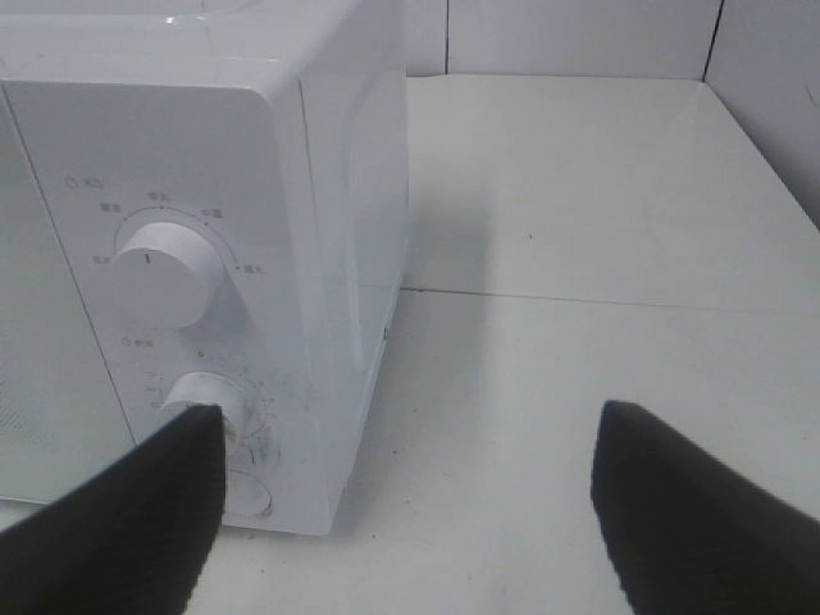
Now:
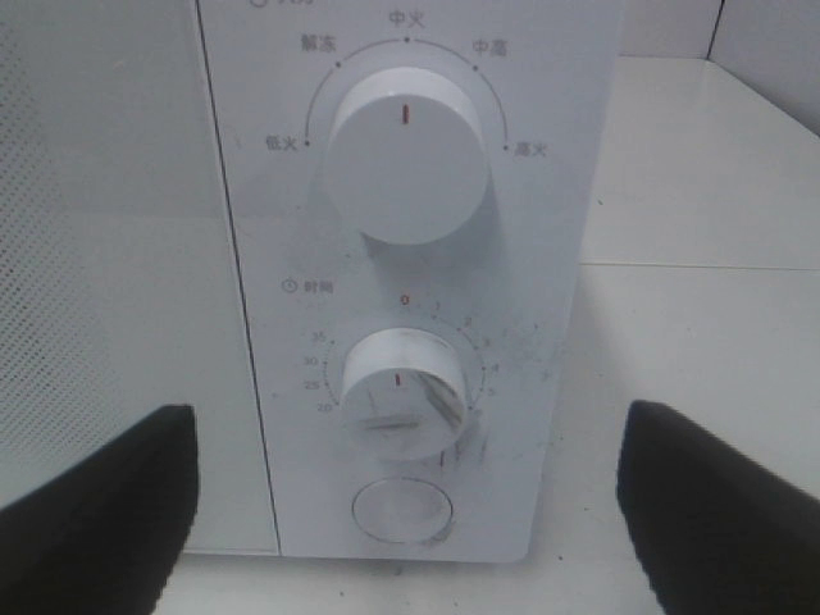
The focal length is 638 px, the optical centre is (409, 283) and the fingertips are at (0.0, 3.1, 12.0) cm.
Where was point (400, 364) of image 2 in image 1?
[188, 398]
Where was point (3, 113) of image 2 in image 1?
out of view
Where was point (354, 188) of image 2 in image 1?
[130, 295]
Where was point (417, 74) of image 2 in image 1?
[166, 229]
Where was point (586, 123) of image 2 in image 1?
[283, 253]
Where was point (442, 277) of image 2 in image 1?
[220, 342]
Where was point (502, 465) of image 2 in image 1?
[295, 466]
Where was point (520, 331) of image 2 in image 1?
[281, 377]
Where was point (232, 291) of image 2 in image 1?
[92, 342]
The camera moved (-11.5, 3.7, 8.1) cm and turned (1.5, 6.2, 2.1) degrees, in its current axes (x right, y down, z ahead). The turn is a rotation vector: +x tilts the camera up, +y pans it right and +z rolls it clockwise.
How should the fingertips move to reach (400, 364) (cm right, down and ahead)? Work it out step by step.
Match in image 1: (188, 398)
Lens distortion: small
Without the rotation = (188, 398) rotated by (-1.5, -6.2, -2.1) degrees = (111, 431)
Shift in x = 111 − 400 = -289 px
Pixels from centre = 111 − 409 = -298 px
Depth = (focal length × move right − pixels from centre × move ahead) ÷ shift = (638 × (-11.5) − (-298) × 8.1) ÷ (-289) = (-7337 − (-2413.8)) ÷ (-289) = -4923.2 ÷ (-289) = 17.0 cm
Right of the camera = (x − centre x) × depth ÷ focal length = (400 − 409) × 17.0 ÷ 638 = -0.2 cm
Down from the camera = (y − centre y) × depth ÷ focal length = (364 − 283) × 17.0 ÷ 638 = 2.2 cm
Offset = (right, down, depth) − fingertips = (-0.2, 2.2, 17.0) − (0.0, 3.1, 12.0) = (-0.2, -0.9, 5.0) cm
Between the fingers? no
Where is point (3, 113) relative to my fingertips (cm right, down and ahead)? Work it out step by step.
Match in image 1: out of view, so can't triangulate
Estimated depth ≈ 15.7 cm
Right of the camera = (x − centre x) × depth ÷ focal length = (3 − 409) × 15.7 ÷ 638 = -10.0 cm
Down from the camera = (y − centre y) × depth ÷ focal length = (113 − 283) × 15.7 ÷ 638 = -4.2 cm
Offset = (right, down, depth) − fingertips = (-10.0, -4.2, 15.7) − (0.0, 3.1, 12.0) = (-10.0, -7.3, 3.7) cm
Between the fingers? no
